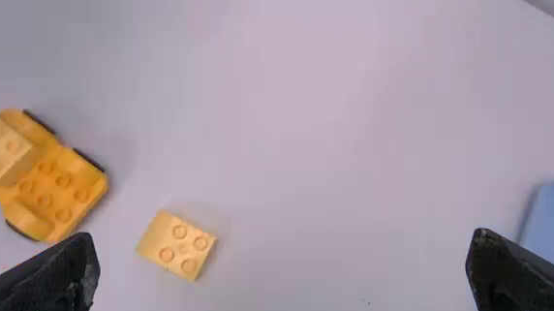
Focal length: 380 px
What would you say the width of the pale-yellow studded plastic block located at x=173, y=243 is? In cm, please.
roughly 3.1 cm
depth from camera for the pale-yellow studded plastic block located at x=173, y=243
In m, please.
0.249 m.
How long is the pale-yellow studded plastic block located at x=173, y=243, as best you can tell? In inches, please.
Roughly 1.7 in at its longest.
